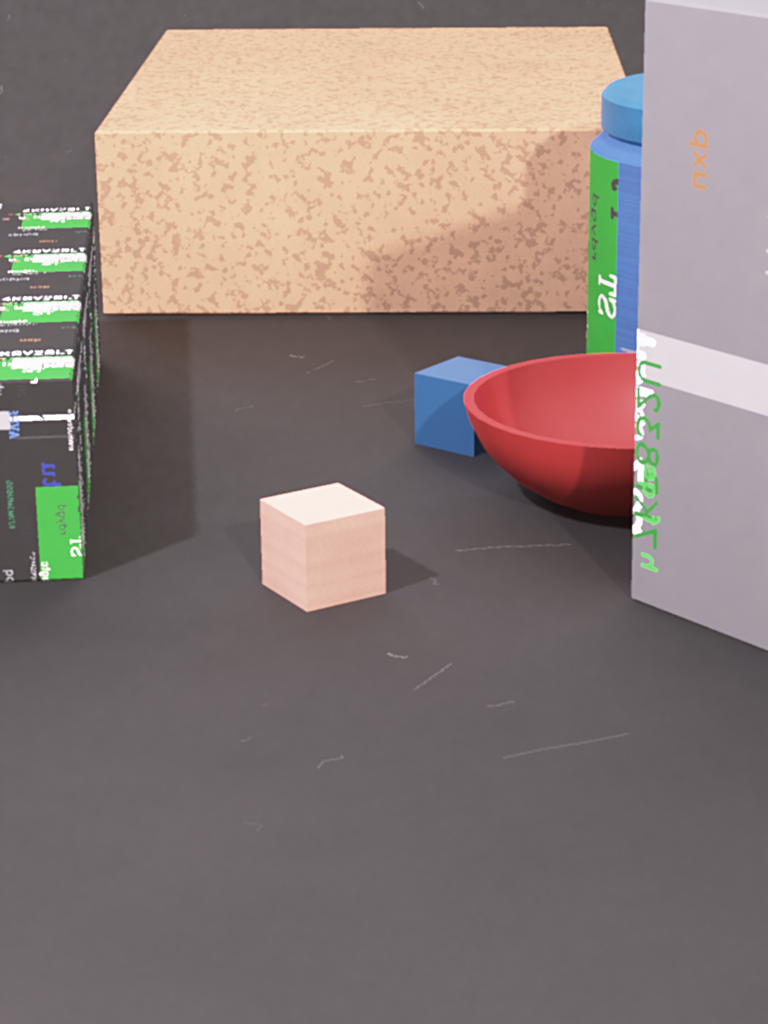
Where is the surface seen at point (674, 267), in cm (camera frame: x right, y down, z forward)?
(7.5, -6.3, 64.7)

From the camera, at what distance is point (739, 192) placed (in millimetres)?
624

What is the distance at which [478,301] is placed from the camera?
0.97m

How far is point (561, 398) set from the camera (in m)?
0.80

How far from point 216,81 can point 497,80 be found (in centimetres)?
11.7

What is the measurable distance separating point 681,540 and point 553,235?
314 mm

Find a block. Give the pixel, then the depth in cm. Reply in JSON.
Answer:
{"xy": [323, 546], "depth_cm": 68.0}

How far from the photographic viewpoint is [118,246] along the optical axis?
3.169ft

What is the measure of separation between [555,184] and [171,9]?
849mm

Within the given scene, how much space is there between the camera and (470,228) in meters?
0.96

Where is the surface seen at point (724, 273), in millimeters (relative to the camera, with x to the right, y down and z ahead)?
(86, -60, 634)

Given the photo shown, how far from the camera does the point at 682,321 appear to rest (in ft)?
2.13

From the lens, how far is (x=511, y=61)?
109.0 cm

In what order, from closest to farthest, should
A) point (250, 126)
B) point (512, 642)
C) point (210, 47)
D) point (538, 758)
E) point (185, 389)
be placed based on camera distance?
point (538, 758)
point (512, 642)
point (185, 389)
point (250, 126)
point (210, 47)

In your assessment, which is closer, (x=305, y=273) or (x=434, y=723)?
(x=434, y=723)

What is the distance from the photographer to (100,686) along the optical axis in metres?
0.64

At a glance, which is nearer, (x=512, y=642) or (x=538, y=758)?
(x=538, y=758)

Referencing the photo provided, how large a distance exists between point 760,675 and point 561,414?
7.08 inches
